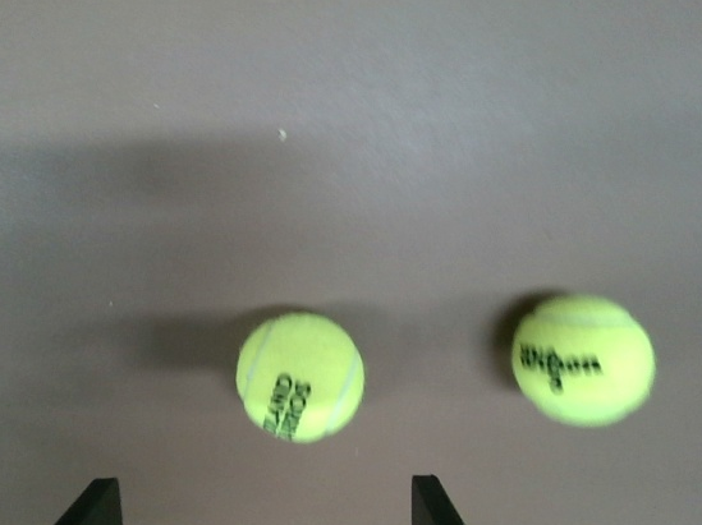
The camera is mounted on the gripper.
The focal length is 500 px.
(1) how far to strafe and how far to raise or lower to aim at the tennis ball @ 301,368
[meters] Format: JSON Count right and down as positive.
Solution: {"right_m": 0.012, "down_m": -0.022}
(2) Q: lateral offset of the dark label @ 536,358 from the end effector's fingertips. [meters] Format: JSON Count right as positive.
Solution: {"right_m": 0.132}
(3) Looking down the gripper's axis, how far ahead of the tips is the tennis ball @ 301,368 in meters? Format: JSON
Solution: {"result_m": 0.074}
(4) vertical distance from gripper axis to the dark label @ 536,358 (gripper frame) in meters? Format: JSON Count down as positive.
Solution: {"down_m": -0.023}
